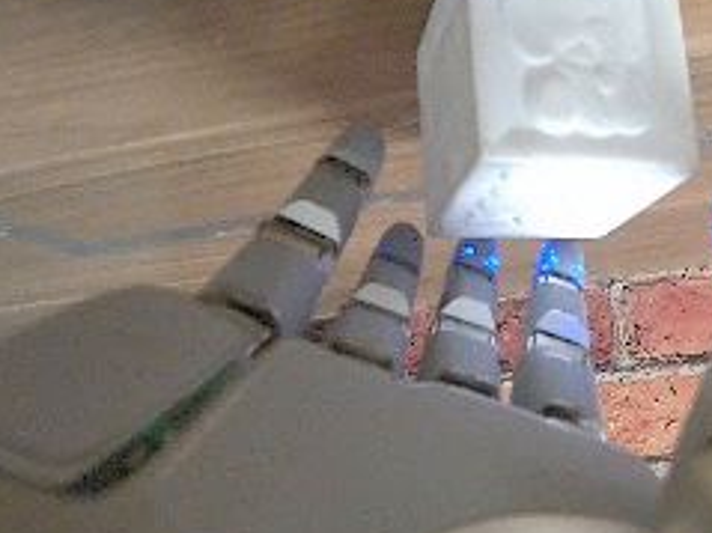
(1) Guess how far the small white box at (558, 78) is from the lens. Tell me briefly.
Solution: Close to 0.125 metres.
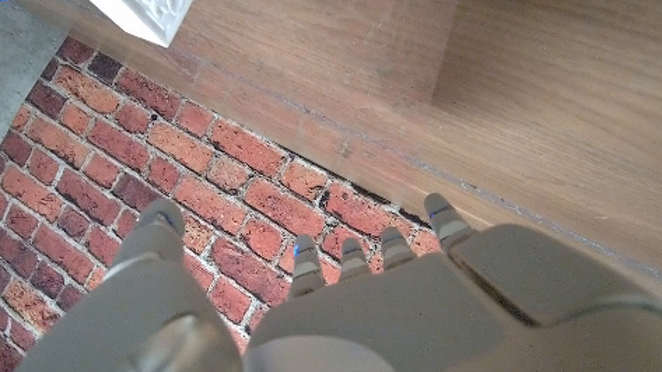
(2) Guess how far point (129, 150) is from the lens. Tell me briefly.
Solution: Close to 0.703 metres.
